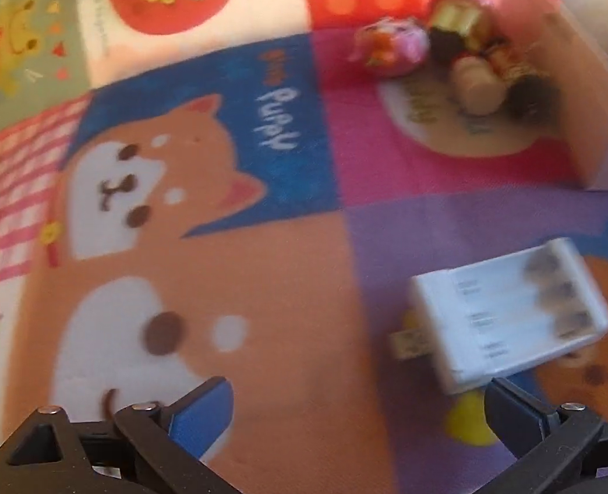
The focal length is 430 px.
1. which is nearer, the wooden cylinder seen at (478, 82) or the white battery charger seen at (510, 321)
The white battery charger.
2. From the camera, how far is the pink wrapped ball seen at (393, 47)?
Around 24.7 cm.
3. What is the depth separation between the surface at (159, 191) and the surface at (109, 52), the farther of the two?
Around 8.3 cm.
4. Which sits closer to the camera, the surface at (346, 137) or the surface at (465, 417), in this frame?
The surface at (465, 417).
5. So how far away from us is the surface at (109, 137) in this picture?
Around 29.1 cm.
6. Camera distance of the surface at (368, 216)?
Around 21.2 cm.
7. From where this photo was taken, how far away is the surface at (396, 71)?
Around 26.0 cm.
